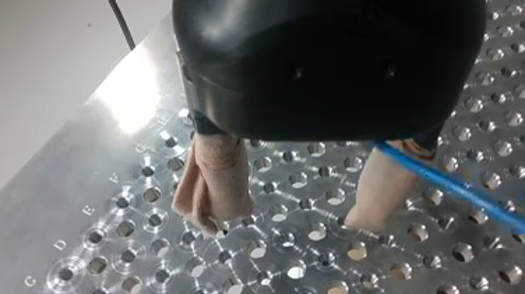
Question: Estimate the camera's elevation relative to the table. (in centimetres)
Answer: The camera is at 18.2 centimetres.

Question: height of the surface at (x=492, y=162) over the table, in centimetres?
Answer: It's 0.0 centimetres up.

